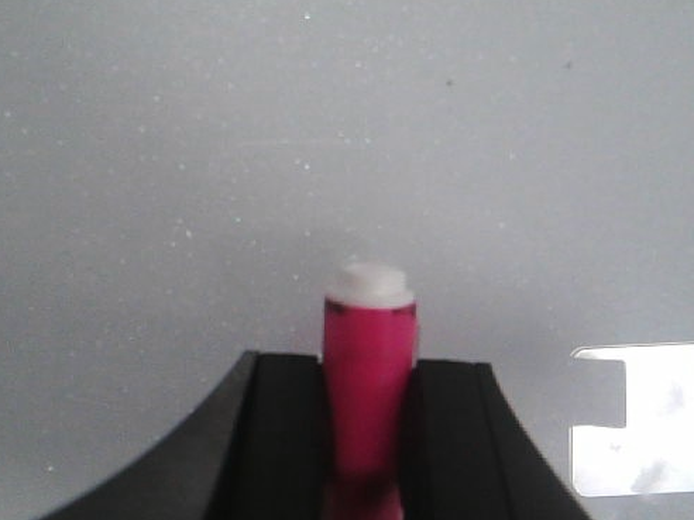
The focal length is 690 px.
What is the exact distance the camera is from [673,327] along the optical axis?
127 mm

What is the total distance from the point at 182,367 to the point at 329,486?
0.123 ft

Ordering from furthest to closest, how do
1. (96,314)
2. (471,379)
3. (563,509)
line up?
(96,314)
(471,379)
(563,509)

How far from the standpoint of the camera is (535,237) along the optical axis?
0.126m

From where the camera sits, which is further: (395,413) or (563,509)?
(395,413)

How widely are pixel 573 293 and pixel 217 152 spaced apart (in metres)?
0.070

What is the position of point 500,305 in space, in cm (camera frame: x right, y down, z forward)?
(2.8, 0.8, 12.7)

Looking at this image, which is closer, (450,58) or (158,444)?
(158,444)

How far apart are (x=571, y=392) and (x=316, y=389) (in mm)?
53

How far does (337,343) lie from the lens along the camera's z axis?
10.8 centimetres

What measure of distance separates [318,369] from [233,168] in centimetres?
4.0

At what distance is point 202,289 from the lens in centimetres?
12.7

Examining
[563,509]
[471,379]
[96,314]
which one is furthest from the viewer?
[96,314]

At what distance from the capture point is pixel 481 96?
123 mm

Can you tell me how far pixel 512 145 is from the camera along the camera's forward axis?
0.407 feet

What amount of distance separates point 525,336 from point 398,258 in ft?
0.091

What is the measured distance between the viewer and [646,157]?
12.4 cm

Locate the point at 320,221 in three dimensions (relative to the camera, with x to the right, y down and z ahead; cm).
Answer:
(-0.5, -0.7, 12.6)

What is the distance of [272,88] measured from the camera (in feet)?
0.405

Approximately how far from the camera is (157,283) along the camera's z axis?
12.7 cm

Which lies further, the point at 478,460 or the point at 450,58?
the point at 450,58

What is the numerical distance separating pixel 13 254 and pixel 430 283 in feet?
0.247

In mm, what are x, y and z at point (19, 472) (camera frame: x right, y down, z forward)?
(-60, 39, 131)
